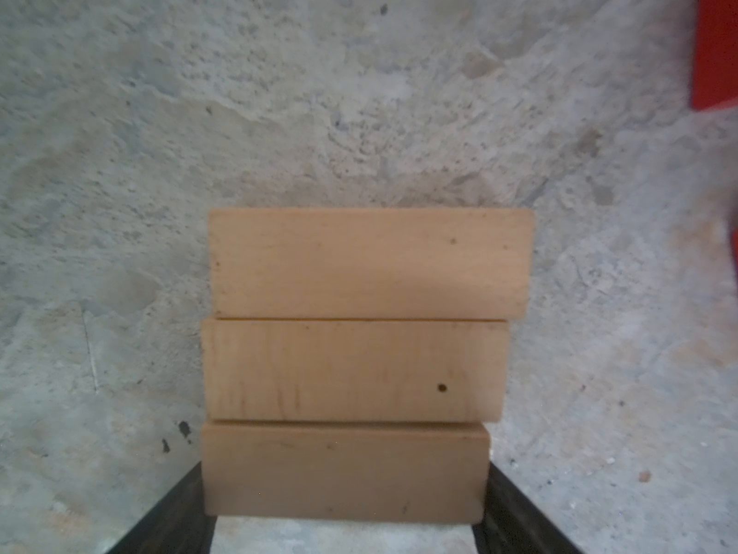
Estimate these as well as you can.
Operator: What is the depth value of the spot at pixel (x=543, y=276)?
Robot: 9.0 centimeters
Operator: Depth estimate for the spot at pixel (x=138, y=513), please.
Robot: 9.0 centimeters
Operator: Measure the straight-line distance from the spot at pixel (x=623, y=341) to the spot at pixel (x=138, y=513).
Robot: 15.4 centimeters
